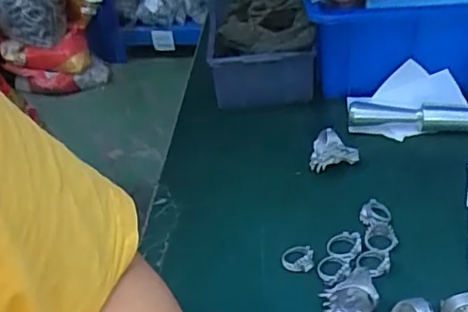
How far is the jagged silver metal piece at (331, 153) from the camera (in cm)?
44.2
